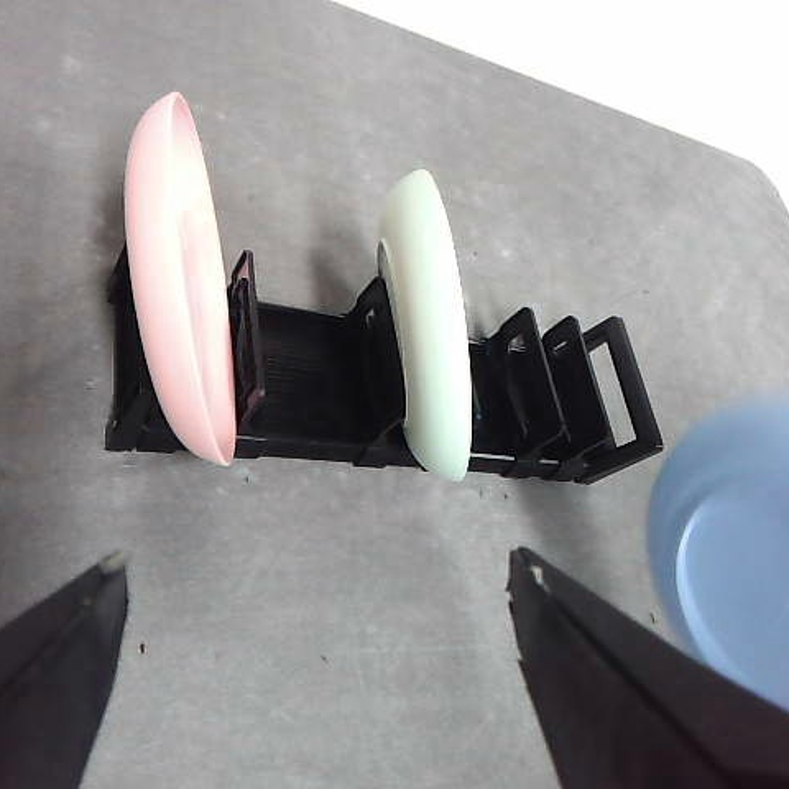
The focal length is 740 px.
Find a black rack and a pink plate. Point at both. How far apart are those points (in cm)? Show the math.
Black rack: pixel (319, 395), depth ≈ 52.9 cm
Pink plate: pixel (170, 214), depth ≈ 32.3 cm
Offset across the image ≈ 10.1 cm
Depth offset = 52.9 − 32.3 = 20.6 cm
Distance = √(offset across the image² + depth offset²) = √(10.1² + 20.6²) = 22.9 cm
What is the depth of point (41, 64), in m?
0.56
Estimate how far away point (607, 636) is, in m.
0.09
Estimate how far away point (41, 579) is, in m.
0.40
